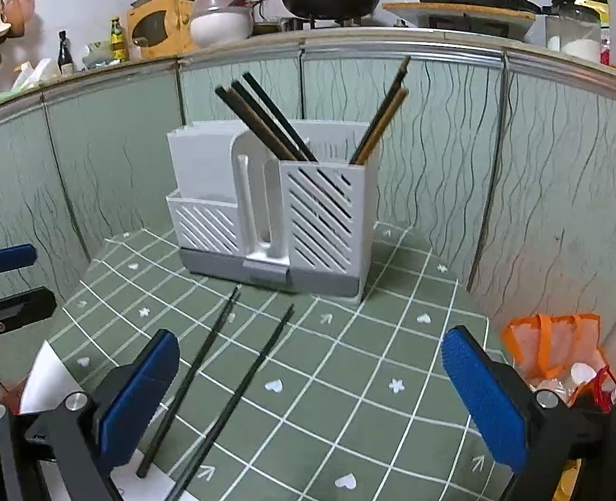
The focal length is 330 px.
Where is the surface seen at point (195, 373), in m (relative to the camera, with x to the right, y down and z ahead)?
(-0.109, 0.119, 0.289)

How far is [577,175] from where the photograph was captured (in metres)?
0.465

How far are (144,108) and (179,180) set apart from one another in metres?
0.633

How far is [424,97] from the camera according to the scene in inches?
22.84

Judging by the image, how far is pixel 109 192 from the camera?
803 mm

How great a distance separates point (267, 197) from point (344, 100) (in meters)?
0.462

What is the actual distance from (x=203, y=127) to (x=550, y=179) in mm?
615

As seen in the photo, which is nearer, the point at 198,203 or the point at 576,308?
the point at 198,203

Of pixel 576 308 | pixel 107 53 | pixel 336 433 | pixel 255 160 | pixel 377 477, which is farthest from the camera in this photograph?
pixel 107 53

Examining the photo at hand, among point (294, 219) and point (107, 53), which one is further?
point (107, 53)

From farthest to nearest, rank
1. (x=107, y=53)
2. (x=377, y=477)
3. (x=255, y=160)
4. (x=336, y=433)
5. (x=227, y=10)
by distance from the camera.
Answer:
(x=107, y=53) > (x=227, y=10) > (x=255, y=160) > (x=336, y=433) > (x=377, y=477)

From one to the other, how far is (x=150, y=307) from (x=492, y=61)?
0.694 meters

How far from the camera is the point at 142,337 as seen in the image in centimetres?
32.7

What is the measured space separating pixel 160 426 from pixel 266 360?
0.395 feet

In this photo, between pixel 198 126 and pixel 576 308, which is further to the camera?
pixel 576 308

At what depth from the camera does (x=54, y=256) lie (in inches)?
26.96

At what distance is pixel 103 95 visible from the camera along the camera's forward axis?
0.686 meters

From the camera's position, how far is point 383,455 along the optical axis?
21.7 centimetres

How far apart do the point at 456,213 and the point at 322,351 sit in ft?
1.656

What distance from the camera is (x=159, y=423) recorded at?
0.792 ft

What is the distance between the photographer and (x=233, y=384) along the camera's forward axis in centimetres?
28.0

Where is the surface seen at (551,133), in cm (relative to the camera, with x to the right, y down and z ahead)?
(45.7, -21.6, 46.2)

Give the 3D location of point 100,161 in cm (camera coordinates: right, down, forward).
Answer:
(-57.0, -24.2, 74.8)
